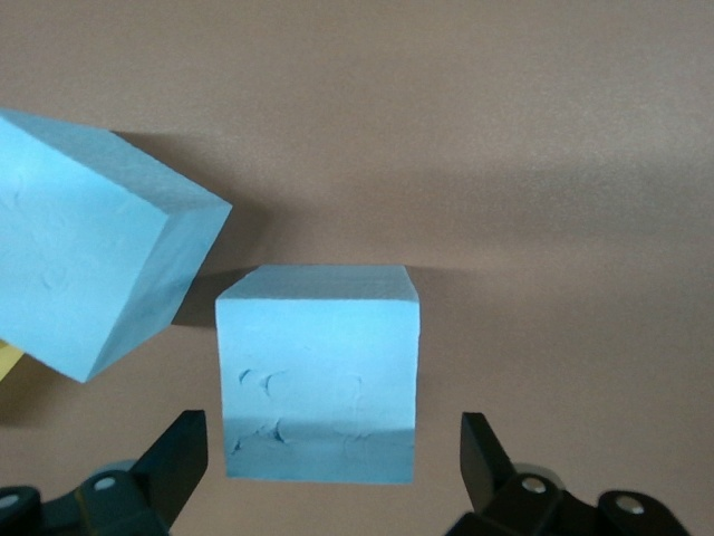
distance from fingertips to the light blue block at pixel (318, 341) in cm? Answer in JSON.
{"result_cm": 5.6}
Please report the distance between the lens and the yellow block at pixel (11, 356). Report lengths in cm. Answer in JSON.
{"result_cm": 18.5}
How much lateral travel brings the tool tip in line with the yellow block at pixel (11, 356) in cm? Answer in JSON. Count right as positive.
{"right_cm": -14.0}
